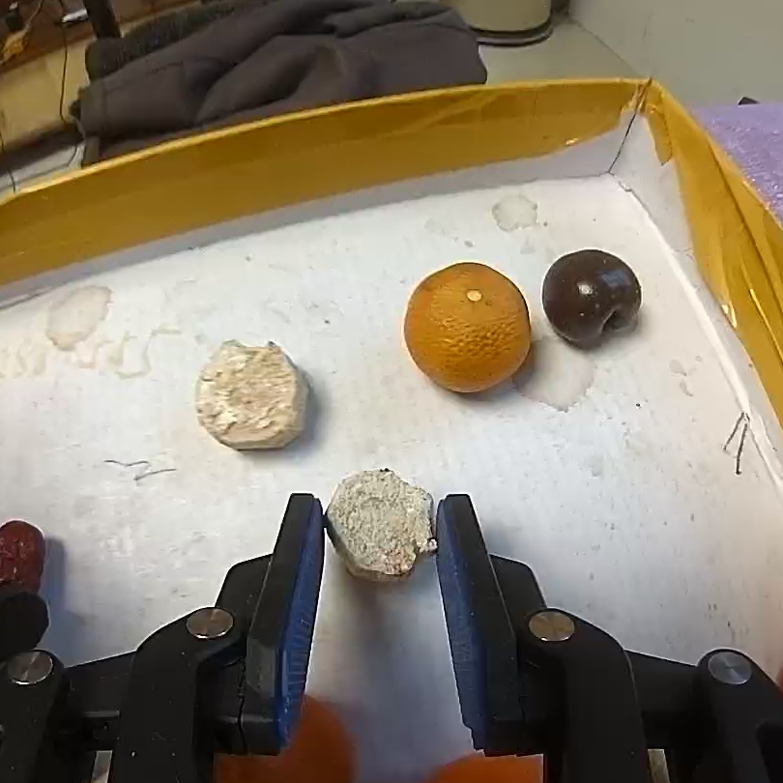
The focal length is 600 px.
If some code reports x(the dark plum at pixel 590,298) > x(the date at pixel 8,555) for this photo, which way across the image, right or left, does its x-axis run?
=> right
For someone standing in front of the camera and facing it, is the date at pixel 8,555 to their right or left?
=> right
